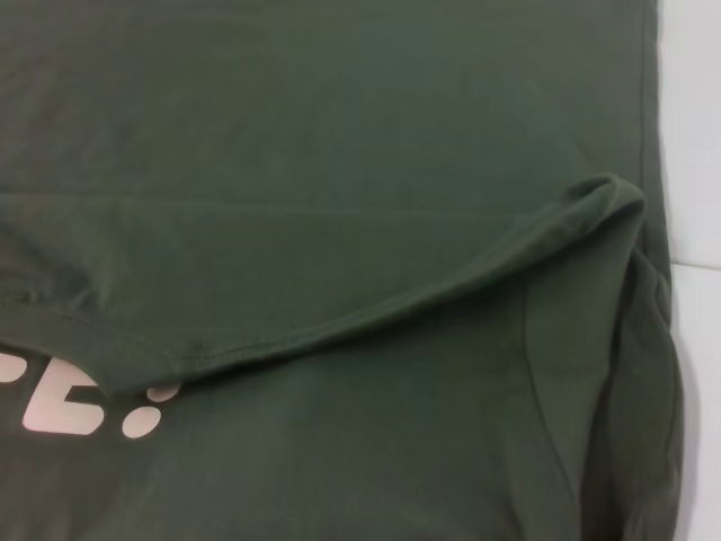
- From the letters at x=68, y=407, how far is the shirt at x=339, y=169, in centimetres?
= 16.7
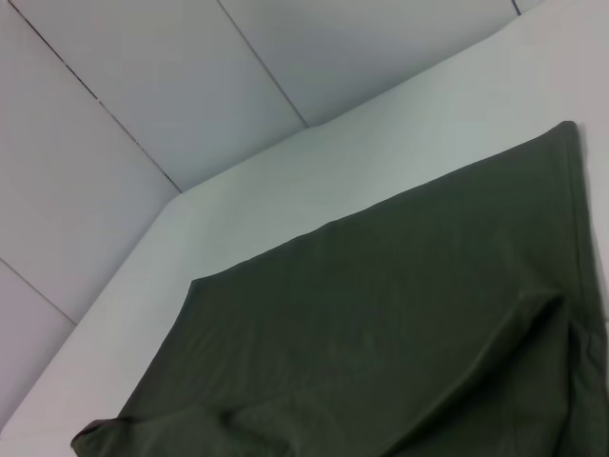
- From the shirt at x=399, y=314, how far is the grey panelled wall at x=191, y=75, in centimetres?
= 73.9
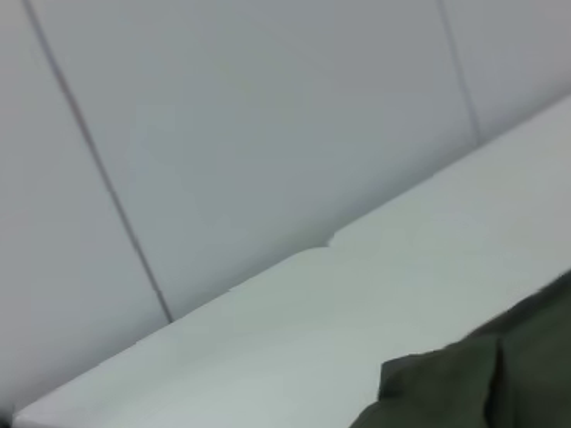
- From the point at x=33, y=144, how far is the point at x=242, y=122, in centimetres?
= 20.0
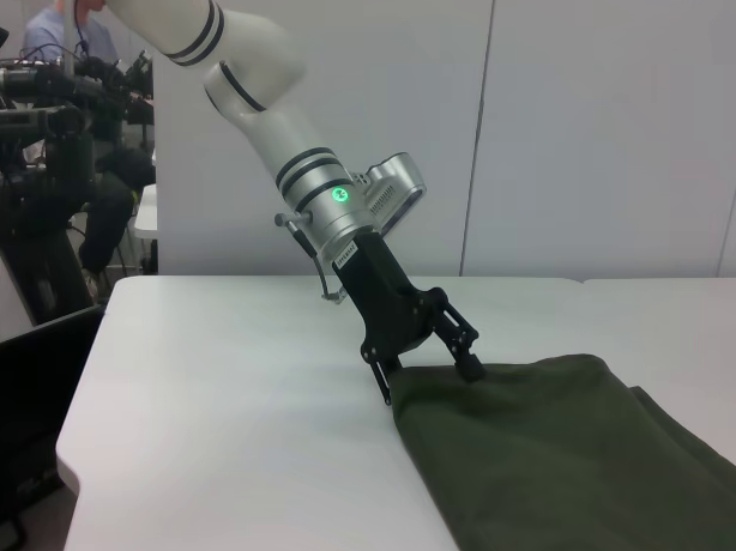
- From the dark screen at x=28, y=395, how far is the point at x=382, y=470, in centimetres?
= 38.8
